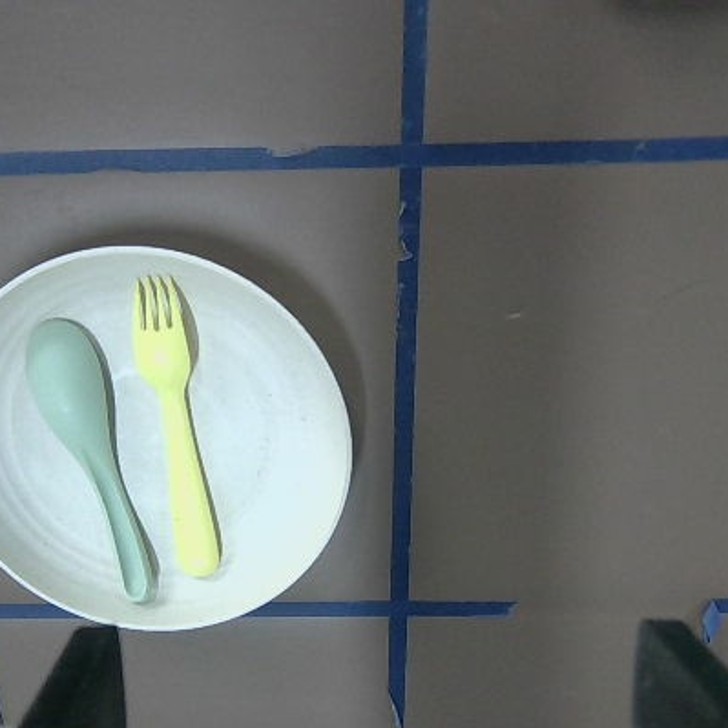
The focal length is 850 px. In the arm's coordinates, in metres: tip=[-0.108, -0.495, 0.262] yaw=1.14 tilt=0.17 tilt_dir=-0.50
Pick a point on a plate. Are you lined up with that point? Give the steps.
Plate: at (270, 418)
Going straight down, the gripper lands at: (356, 313)
Offset right in the image ≈ -0.042 m
Offset up in the image ≈ -0.051 m
Image right, in the arm's axes = (cos(yaw), sin(yaw)) = (cos(1.14), sin(1.14)) = (0.418, 0.909)
Image up, in the arm's axes = (-sin(yaw), cos(yaw)) = (-0.909, 0.418)
Move = offset right × image right + offset up × image up = -0.042 × (0.418, 0.909) + (-0.051) × (-0.909, 0.418) = (0.029, -0.059) m
New position = tip + move = (-0.108, -0.495) + (0.029, -0.059) = (-0.079, -0.554) m
Length of the move = √(0.029² + (-0.059)²) = 0.066 m
Lined up (within 0.02 m)? 0.066 ≥ 0.02, so no
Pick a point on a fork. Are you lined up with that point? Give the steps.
Fork: at (157, 332)
Going straight down, the gripper lands at: (356, 313)
Offset right in the image ≈ -0.092 m
Offset up in the image ≈ -0.003 m
Image right, in the arm's axes = (cos(yaw), sin(yaw)) = (cos(1.14), sin(1.14)) = (0.418, 0.909)
Image up, in the arm's axes = (-sin(yaw), cos(yaw)) = (-0.909, 0.418)
Move = offset right × image right + offset up × image up = -0.092 × (0.418, 0.909) + (-0.003) × (-0.909, 0.418) = (-0.036, -0.085) m
New position = tip + move = (-0.108, -0.495) + (-0.036, -0.085) = (-0.144, -0.580) m
Length of the move = √((-0.036)² + (-0.085)²) = 0.092 m
Lined up (within 0.02 m)? 0.092 ≥ 0.02, so no
